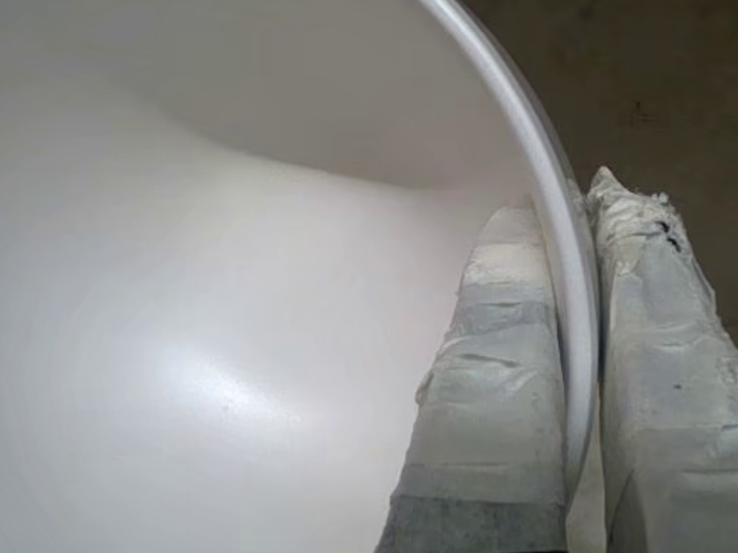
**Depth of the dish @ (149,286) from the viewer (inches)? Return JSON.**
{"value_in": 6.5}

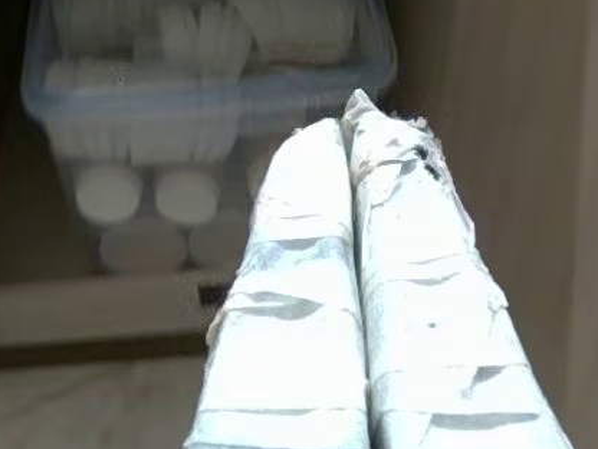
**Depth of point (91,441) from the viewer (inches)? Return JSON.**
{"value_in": 33.3}

